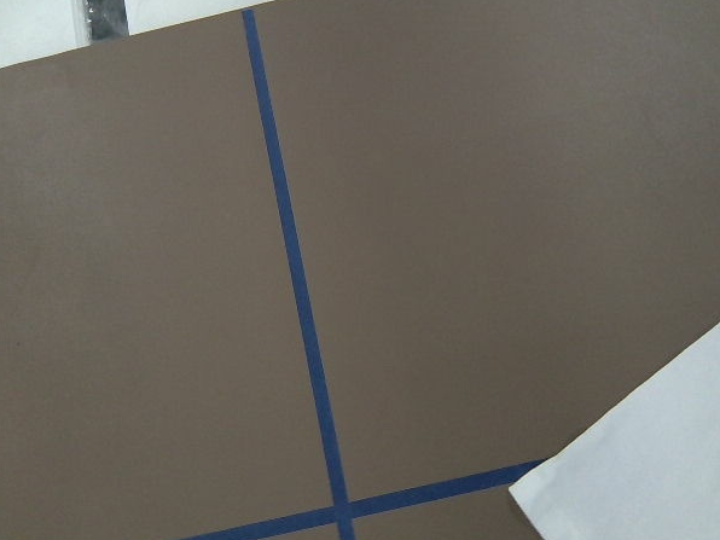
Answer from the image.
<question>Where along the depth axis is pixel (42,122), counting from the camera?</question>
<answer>I'd say 44.9 cm.</answer>
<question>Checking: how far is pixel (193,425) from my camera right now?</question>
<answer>Roughly 38.1 cm from the viewpoint.</answer>
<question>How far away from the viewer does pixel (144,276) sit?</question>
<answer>41.0 cm or so.</answer>
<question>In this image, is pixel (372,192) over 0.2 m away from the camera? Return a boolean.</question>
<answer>True</answer>
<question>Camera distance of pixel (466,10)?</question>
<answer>Approximately 45.2 cm.</answer>
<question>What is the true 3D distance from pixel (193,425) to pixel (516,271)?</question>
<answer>Approximately 24.6 cm.</answer>
